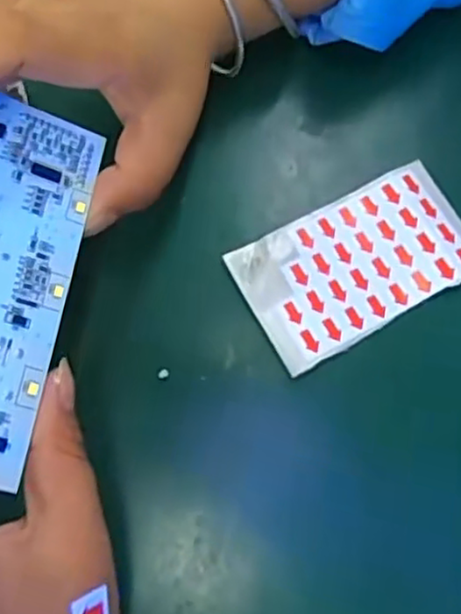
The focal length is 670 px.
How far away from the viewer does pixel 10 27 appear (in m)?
0.173

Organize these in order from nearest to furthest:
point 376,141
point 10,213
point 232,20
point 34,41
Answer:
point 34,41 < point 10,213 < point 232,20 < point 376,141

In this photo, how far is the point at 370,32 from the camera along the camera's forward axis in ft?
0.848

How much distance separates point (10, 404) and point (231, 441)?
9.4cm

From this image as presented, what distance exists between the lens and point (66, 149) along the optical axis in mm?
218

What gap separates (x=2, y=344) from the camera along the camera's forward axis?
0.197 meters

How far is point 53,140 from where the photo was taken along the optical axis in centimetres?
21.6

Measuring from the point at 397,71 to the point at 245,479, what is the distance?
186 millimetres

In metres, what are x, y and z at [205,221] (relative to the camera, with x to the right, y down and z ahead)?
(-0.011, -0.036, 0.277)

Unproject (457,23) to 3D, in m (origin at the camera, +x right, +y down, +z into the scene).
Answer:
(0.101, -0.128, 0.296)

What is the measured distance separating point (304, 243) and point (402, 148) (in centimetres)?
6.9

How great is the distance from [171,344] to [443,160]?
0.474ft

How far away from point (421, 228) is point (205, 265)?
3.44 inches

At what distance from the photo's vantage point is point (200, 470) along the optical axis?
261 millimetres

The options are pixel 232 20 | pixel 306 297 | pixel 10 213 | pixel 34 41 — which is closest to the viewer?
pixel 34 41

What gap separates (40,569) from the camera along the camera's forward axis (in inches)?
7.18

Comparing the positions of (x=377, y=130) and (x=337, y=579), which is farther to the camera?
(x=377, y=130)

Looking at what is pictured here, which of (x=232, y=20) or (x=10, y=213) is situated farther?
(x=232, y=20)

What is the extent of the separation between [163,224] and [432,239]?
10.8cm

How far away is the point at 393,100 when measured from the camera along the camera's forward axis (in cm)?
29.9

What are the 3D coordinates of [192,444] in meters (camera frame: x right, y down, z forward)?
(-0.015, 0.050, 0.264)

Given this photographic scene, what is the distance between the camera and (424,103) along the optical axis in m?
0.301

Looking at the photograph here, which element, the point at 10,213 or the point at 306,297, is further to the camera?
the point at 306,297
